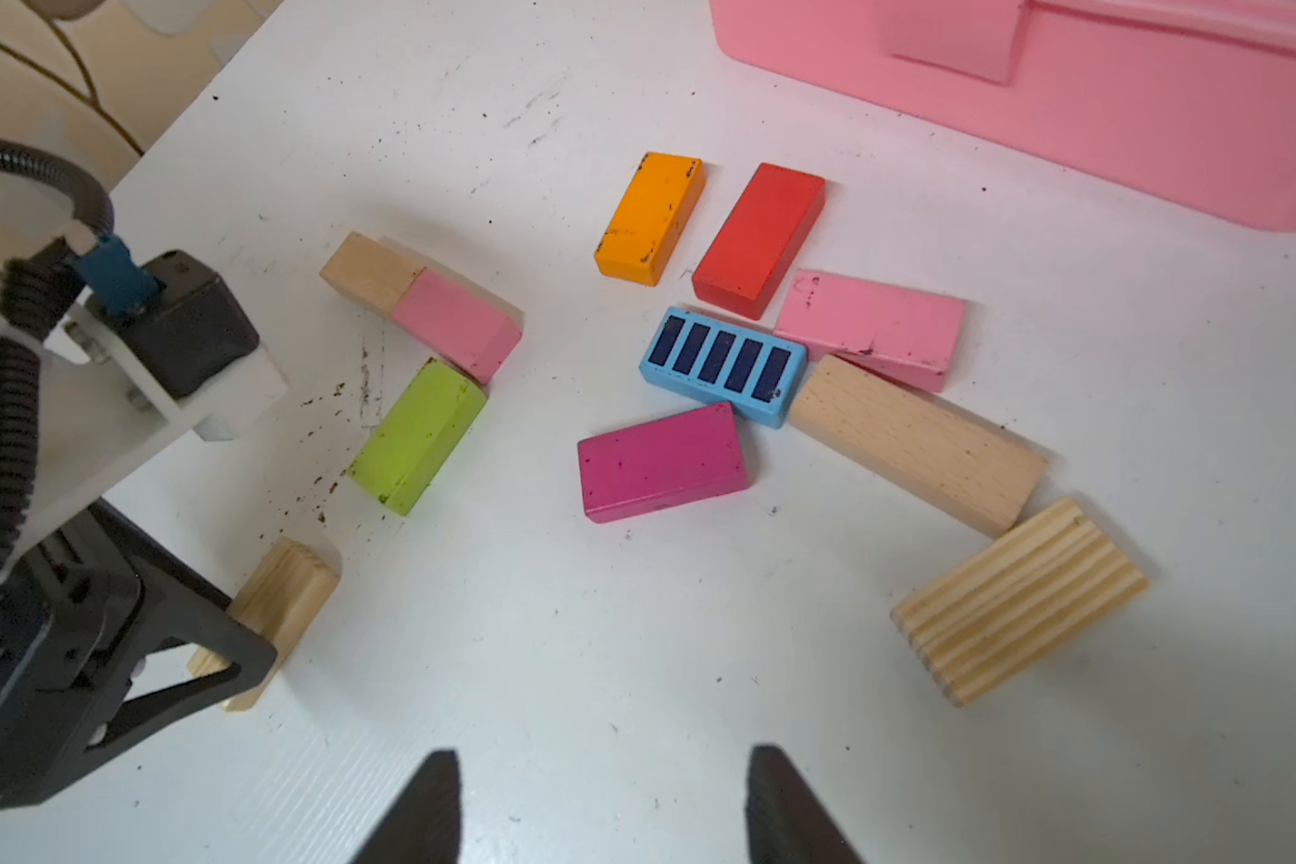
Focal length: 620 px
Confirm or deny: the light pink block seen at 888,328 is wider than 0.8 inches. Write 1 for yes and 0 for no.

1

